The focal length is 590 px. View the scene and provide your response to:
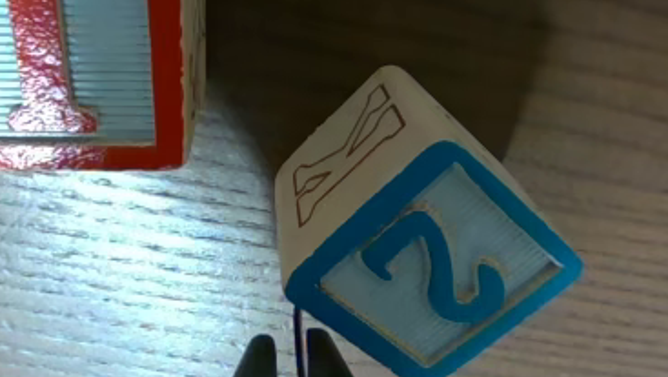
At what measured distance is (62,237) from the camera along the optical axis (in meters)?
0.102

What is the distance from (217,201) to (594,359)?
0.087 m

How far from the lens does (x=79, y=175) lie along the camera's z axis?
97 mm

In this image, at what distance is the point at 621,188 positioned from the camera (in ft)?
0.364

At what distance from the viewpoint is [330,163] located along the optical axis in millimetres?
86

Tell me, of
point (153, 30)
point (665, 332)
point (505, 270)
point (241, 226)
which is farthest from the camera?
point (665, 332)

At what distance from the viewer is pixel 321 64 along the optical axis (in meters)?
0.093

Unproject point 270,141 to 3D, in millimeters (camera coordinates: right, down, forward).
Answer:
(-11, -8, 98)

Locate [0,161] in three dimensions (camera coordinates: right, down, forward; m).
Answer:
(-0.038, -0.003, 0.064)

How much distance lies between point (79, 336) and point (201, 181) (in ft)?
0.140

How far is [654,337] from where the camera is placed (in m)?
0.129

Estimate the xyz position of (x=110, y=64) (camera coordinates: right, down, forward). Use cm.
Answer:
(-2.3, -1.3, 5.9)

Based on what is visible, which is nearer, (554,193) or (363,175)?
(363,175)

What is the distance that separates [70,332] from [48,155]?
0.061 metres

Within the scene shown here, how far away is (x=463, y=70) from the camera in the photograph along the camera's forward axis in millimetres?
97

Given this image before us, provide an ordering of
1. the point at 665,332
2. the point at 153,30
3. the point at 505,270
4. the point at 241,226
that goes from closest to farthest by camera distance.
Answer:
1. the point at 153,30
2. the point at 505,270
3. the point at 241,226
4. the point at 665,332

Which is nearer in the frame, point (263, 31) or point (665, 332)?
point (263, 31)

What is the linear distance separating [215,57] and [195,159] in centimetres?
1.8

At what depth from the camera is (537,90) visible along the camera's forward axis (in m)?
0.100

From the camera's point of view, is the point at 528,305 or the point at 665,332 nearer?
the point at 528,305

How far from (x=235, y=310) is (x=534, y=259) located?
0.058m

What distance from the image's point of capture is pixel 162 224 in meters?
0.103
